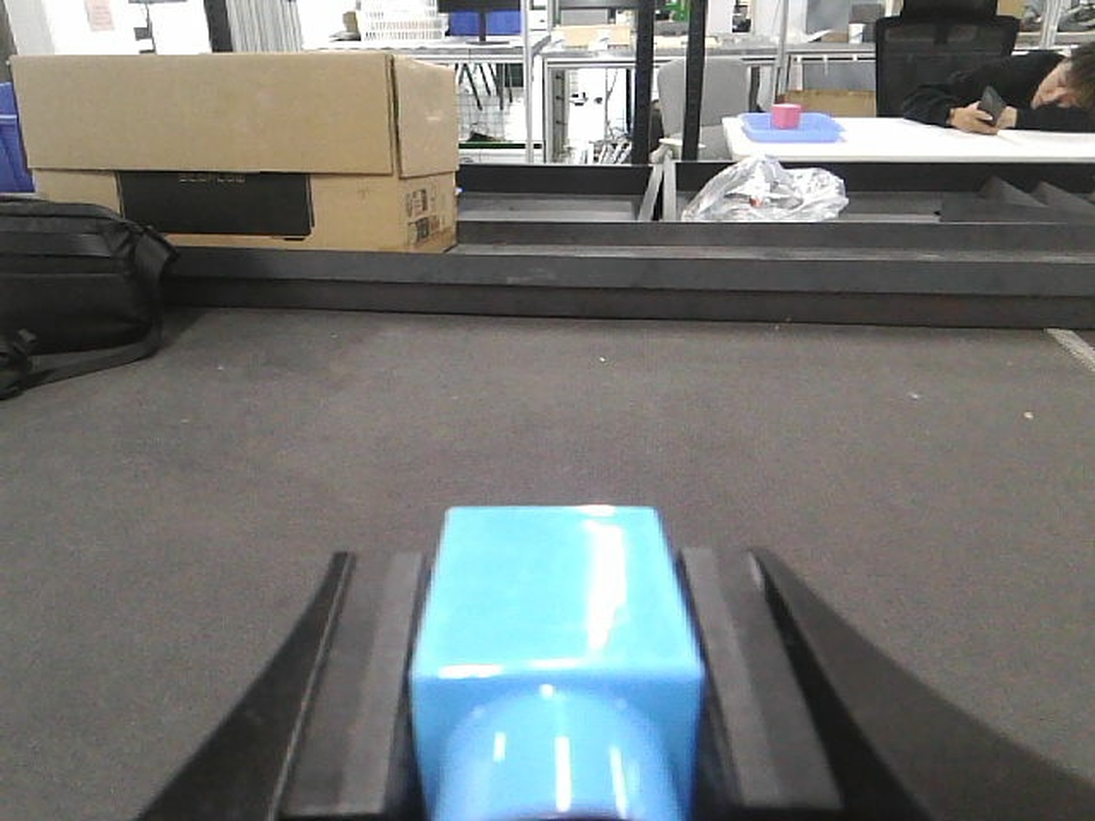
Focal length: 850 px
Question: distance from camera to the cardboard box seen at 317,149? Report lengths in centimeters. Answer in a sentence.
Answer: In camera coordinates, the cardboard box seen at 317,149 has a depth of 95.5 centimeters.

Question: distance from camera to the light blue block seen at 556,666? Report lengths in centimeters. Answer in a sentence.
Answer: In camera coordinates, the light blue block seen at 556,666 has a depth of 8.4 centimeters.

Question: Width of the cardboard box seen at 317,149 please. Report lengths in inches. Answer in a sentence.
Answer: Side to side, the width of the cardboard box seen at 317,149 is about 8.4 inches.

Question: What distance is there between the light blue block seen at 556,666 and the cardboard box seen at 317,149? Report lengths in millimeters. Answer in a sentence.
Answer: The 3D distance between the light blue block seen at 556,666 and the cardboard box seen at 317,149 comes to 954 millimeters.

